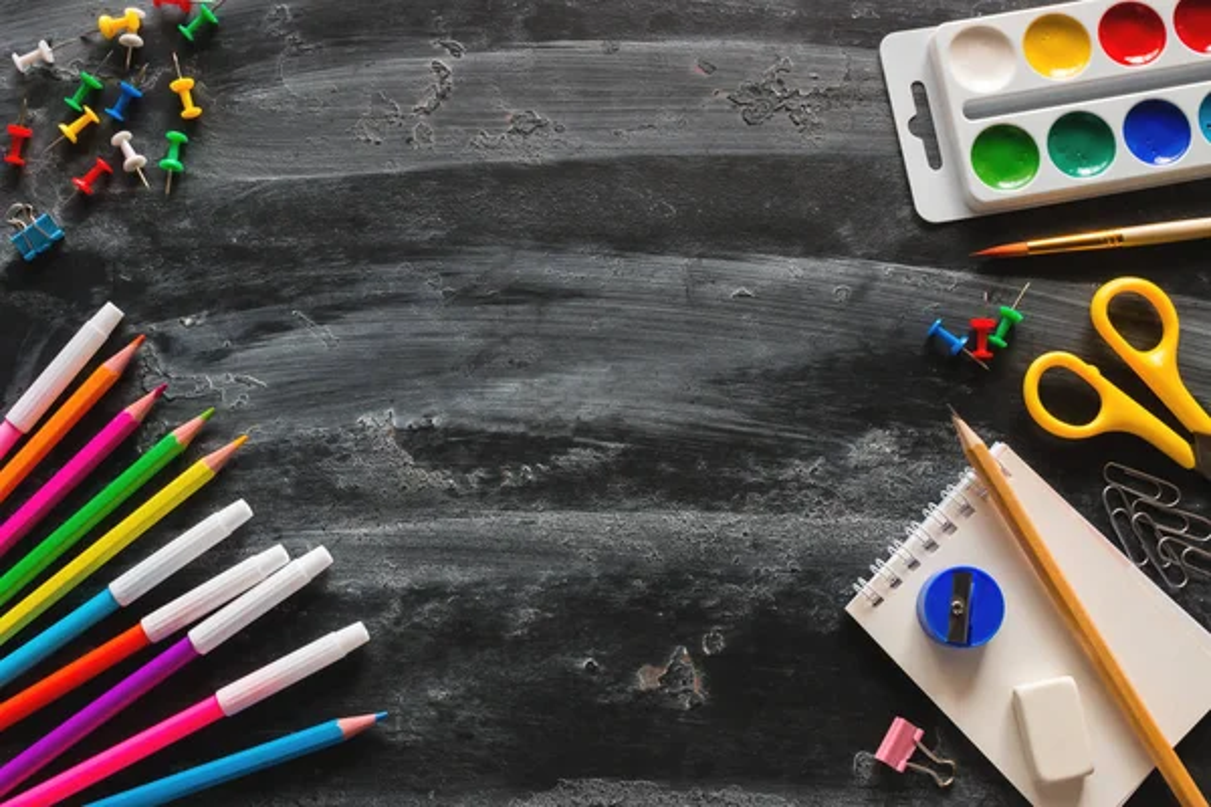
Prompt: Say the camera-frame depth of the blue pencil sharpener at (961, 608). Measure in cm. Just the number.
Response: 53.8

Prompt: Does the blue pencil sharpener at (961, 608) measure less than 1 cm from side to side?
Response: no

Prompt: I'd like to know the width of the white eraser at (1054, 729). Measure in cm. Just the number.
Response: 2.0

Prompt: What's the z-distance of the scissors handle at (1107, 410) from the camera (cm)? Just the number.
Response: 55.1

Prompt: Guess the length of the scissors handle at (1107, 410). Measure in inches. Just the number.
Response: 2.4

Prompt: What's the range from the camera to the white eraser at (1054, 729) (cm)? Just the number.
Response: 53.6

